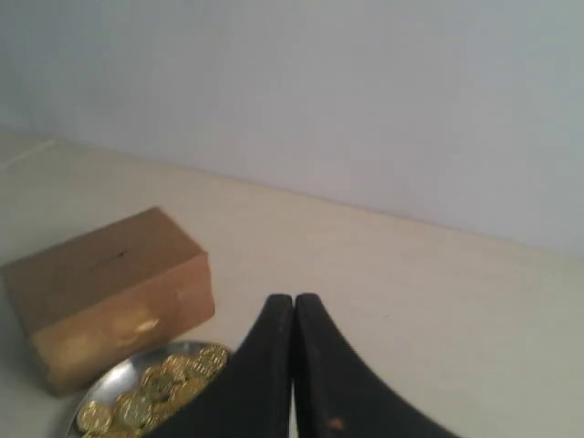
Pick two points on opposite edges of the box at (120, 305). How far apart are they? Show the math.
True size ≈ 14.9 cm
Edge pixels: (87, 233), (141, 350)
Apparent size = sqrt((141 - 87)^2 + (350 - 233)^2) = 129 px
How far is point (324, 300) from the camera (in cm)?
57.2
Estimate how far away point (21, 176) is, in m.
0.864
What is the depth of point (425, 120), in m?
0.598
